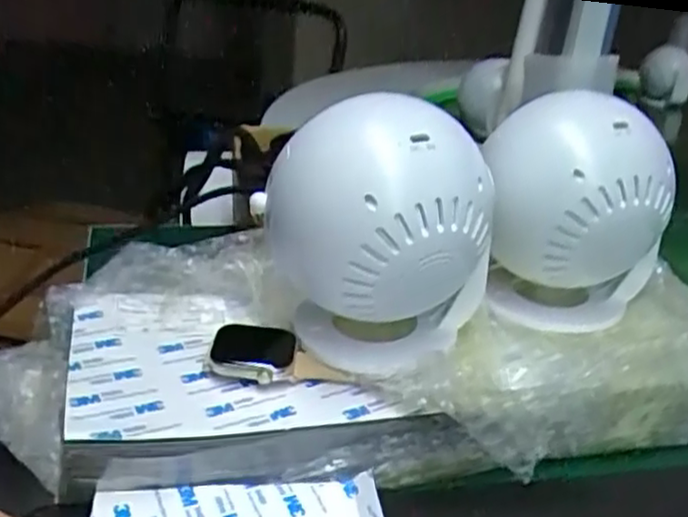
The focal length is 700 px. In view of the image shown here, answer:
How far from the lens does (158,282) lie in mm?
394

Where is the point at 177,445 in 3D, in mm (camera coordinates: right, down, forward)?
(-70, 79, 294)

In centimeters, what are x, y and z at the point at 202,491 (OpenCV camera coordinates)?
(-6.2, 10.1, 30.3)

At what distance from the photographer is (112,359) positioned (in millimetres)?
340

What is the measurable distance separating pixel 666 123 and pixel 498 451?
4.940 ft

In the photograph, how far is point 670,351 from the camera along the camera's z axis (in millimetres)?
353

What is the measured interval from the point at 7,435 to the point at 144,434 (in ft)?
0.276

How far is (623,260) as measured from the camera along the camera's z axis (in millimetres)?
378

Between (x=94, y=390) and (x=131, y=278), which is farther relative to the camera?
(x=131, y=278)

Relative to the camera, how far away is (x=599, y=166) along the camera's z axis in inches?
13.57

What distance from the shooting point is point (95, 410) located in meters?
0.301

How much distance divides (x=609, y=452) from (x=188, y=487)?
0.214 metres

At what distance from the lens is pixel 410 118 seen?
0.293m

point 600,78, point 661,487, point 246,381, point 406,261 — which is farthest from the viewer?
point 600,78

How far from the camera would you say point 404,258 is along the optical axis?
0.294 metres

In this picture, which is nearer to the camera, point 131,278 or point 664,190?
point 664,190

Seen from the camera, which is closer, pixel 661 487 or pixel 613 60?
pixel 661 487

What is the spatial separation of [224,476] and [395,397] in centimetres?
8.6

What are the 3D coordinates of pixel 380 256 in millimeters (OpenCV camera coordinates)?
(15, -1, 294)

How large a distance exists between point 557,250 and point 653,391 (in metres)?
0.087

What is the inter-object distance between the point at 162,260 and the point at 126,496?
14.3 cm

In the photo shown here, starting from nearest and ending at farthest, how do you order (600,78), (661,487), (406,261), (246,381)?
1. (406,261)
2. (246,381)
3. (661,487)
4. (600,78)

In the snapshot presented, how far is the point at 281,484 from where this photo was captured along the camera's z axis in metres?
0.309
